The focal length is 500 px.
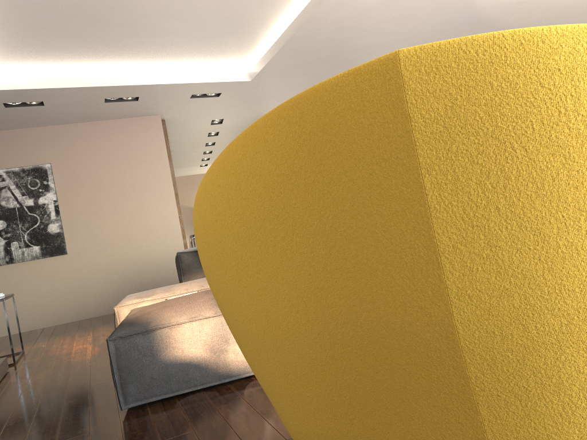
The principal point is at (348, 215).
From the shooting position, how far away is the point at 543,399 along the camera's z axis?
80 cm

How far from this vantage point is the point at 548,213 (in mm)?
719

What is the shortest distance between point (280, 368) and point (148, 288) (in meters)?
6.17

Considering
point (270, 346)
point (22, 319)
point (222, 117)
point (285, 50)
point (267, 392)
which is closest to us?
point (270, 346)

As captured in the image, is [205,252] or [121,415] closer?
[205,252]

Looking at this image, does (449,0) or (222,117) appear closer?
(449,0)

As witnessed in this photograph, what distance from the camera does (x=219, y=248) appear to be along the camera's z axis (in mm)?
1064

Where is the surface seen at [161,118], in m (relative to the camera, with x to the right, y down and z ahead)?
(-2.60, -1.35, 7.02)

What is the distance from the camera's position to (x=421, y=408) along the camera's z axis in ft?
2.92

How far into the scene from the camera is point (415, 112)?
0.73m

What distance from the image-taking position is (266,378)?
1151mm

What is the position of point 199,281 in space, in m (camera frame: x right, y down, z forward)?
(-1.23, 0.55, 4.17)

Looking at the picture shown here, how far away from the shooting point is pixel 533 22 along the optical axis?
18.5 ft

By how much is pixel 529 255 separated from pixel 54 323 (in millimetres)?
6969

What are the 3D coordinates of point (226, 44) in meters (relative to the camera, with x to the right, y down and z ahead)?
(-1.26, -1.76, 5.21)

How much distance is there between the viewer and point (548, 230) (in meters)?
0.72

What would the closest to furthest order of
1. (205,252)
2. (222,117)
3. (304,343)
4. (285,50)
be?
(304,343)
(205,252)
(285,50)
(222,117)

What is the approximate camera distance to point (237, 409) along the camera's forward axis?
2.23 meters

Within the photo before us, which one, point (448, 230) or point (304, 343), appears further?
point (304, 343)

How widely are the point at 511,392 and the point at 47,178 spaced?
6.90 metres

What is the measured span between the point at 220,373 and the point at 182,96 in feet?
14.6

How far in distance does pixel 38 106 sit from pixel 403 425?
6.00 metres

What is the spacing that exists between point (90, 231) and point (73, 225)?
221mm
